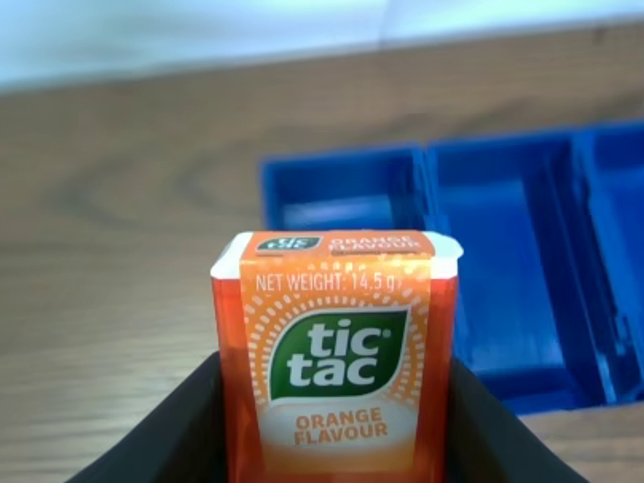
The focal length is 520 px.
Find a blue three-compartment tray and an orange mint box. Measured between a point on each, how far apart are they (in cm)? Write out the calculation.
Blue three-compartment tray: at (628, 305), depth ≈ 28.5 cm
Orange mint box: at (333, 298), depth ≈ 7.4 cm
Difference in the image plane ≈ 17.4 cm
Depth difference = 28.5 − 7.4 = 21.1 cm
Total distance = √(difference in the image plane² + depth difference²) = √(17.4² + 21.1²) = 27.3 cm
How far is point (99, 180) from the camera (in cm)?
38.8
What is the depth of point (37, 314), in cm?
35.8
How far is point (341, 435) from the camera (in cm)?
8.0
